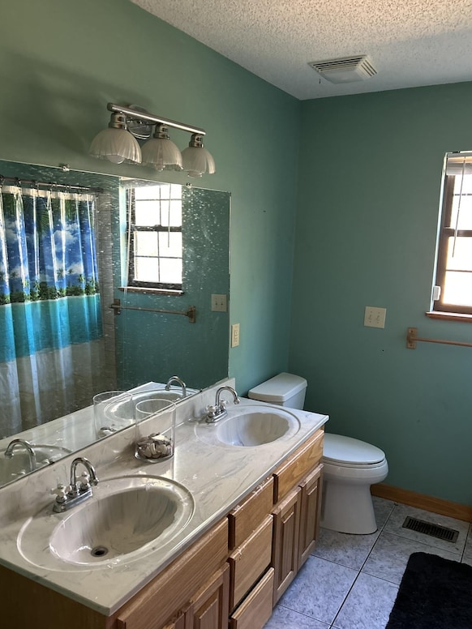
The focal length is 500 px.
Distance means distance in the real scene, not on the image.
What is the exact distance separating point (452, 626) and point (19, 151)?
251 centimetres

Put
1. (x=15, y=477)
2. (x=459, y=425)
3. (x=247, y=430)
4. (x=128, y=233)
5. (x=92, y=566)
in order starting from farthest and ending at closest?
(x=459, y=425) > (x=247, y=430) > (x=128, y=233) > (x=15, y=477) > (x=92, y=566)

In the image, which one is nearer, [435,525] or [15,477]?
[15,477]

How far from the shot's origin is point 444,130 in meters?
2.75

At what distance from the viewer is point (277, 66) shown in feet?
8.07

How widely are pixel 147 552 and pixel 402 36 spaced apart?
2152 mm

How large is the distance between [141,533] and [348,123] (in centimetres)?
251

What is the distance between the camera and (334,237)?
3.12 metres

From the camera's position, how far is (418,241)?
289 centimetres

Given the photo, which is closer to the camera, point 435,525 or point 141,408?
point 141,408

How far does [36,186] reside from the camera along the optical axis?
1.56m

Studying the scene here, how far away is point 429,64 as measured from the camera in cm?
241

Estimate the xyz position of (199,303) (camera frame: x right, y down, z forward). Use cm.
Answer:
(-18, -5, 244)

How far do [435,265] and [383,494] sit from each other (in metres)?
1.48

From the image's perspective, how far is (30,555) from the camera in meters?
1.31

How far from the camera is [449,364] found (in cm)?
287

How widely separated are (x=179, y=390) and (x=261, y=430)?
469 mm

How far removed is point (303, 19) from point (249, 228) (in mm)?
1047

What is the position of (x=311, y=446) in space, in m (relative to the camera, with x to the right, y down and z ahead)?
(0.36, 0.62, 2.31)

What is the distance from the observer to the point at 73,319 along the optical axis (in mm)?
1762

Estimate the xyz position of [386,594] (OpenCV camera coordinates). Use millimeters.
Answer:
(710, 1322, 2308)

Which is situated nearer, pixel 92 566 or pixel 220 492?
pixel 92 566

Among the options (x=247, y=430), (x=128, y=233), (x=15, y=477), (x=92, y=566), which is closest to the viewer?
(x=92, y=566)
